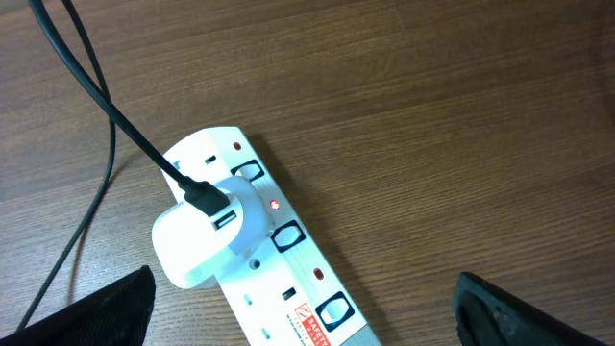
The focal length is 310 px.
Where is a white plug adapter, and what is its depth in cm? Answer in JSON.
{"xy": [204, 245], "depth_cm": 17.4}
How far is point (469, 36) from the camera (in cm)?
26.4
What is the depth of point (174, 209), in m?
0.186
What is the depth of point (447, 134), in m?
0.238
